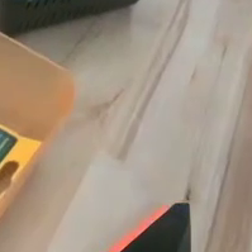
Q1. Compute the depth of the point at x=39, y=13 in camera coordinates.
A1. The depth is 32.4 cm.

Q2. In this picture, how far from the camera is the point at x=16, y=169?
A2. 25.6 cm, roughly.

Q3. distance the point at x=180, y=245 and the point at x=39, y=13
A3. Straight line: 27.8 cm.

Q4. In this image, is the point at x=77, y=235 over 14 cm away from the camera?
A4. yes

